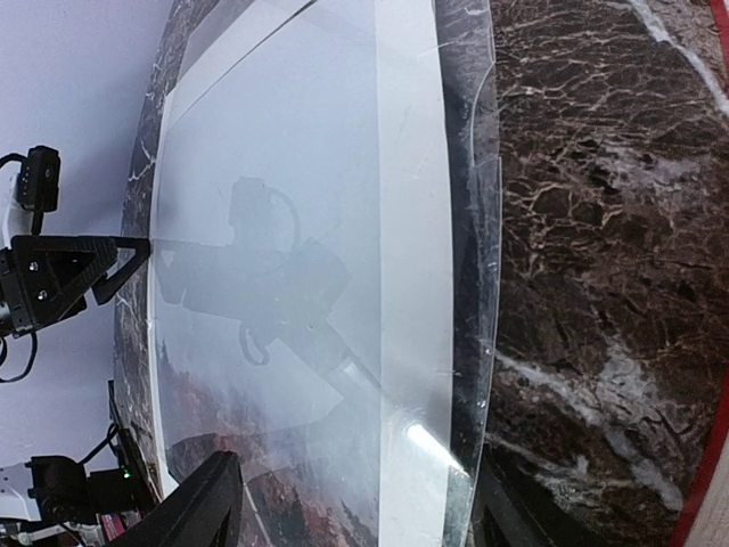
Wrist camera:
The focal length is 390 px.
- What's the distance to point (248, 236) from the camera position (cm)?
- I'd say 18.8 cm.
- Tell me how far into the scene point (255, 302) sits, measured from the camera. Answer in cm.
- Maybe 18.0 cm.
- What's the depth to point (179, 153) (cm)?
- It's roughly 28.5 cm from the lens.
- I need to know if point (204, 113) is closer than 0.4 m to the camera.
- yes
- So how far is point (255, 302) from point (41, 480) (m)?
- roughly 0.436 m
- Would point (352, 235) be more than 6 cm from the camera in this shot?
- yes
